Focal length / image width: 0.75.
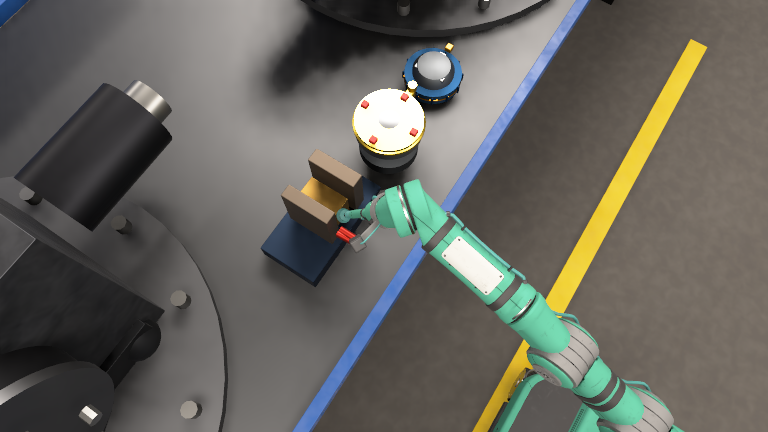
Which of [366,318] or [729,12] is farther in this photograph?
[729,12]

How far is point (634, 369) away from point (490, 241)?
2.280 feet

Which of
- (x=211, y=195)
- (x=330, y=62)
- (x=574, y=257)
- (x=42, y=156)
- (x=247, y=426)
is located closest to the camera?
(x=42, y=156)

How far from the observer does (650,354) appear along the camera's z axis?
7.009ft

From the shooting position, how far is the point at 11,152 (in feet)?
4.836

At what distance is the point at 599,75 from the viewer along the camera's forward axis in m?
2.555

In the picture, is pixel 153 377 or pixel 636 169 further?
pixel 636 169

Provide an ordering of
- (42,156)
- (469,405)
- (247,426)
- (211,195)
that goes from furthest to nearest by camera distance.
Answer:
(469,405) → (211,195) → (247,426) → (42,156)

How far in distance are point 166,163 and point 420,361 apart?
1159mm

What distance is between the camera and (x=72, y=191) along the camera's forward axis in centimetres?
113.6

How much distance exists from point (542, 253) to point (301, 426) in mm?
1360

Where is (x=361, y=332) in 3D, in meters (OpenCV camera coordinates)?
(-0.049, 0.254, 1.268)

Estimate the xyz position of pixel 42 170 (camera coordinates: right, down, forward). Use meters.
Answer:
(-0.663, -0.088, 1.128)

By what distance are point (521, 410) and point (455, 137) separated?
900mm

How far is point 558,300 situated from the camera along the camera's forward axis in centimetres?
219.3

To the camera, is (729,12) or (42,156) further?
(729,12)

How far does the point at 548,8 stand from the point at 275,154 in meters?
0.867

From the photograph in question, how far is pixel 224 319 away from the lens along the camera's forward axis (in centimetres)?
132.8

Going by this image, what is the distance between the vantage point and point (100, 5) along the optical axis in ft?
5.362

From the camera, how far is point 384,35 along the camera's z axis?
5.253 feet

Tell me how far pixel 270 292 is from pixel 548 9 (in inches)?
42.79

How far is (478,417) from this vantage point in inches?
81.05

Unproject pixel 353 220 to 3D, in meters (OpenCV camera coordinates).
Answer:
(-0.071, 0.011, 1.359)
